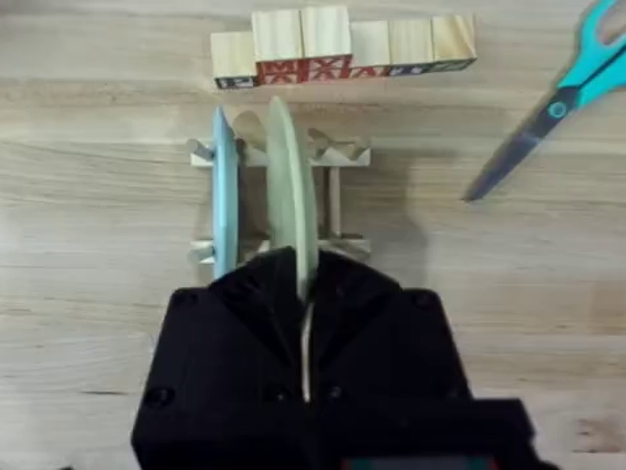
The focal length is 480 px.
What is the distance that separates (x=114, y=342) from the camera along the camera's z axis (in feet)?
1.139

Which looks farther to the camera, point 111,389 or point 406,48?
point 111,389

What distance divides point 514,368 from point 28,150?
39.3 cm

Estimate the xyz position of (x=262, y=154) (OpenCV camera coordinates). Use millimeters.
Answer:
(-35, -56, 331)

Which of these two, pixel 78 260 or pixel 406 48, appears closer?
pixel 406 48

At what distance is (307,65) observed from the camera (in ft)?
1.006

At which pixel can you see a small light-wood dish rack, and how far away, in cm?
(344, 157), 33.3 cm

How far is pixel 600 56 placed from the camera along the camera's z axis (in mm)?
348

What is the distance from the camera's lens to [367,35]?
31.8 cm

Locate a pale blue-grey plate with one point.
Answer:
(222,196)

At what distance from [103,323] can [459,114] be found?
30.3 cm

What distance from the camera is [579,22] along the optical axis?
356 mm

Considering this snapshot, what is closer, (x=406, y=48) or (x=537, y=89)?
(x=406, y=48)

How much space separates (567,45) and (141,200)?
1.097ft

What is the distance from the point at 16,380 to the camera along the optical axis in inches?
13.55

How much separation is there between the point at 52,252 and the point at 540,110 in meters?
0.369

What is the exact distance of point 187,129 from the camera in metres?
0.344

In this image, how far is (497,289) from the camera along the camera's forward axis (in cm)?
36.1

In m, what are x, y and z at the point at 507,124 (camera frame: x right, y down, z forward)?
(0.144, -0.082, 0.356)
